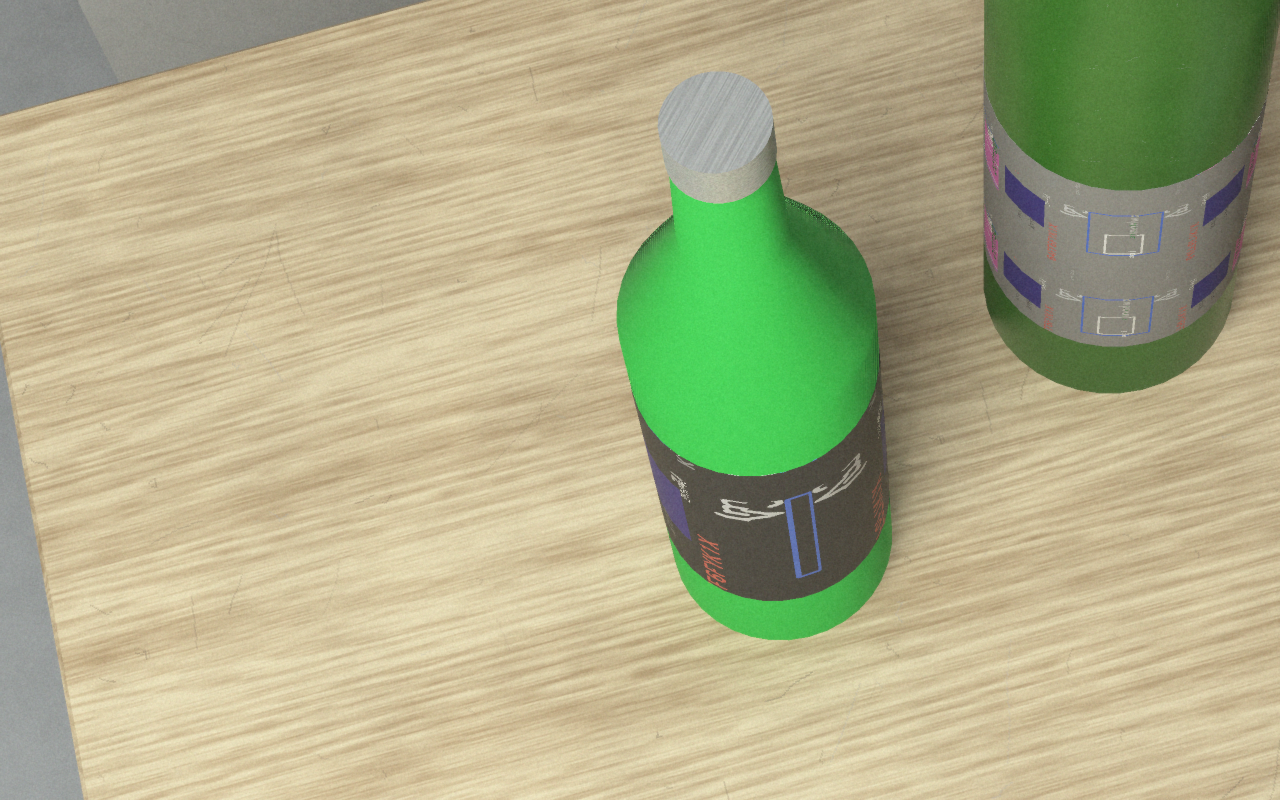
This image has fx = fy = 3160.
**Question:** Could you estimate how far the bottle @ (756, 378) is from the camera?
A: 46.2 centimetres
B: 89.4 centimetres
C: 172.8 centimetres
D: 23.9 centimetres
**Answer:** B

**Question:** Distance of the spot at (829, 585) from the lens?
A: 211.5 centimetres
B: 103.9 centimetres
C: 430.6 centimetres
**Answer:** B

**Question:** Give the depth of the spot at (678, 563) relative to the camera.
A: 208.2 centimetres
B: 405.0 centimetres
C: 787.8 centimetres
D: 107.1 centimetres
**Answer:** D

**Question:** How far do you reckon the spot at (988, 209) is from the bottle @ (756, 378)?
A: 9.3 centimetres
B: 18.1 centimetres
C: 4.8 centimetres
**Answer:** B

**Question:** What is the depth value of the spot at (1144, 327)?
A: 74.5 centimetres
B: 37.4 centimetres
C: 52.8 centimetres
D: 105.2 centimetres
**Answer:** D

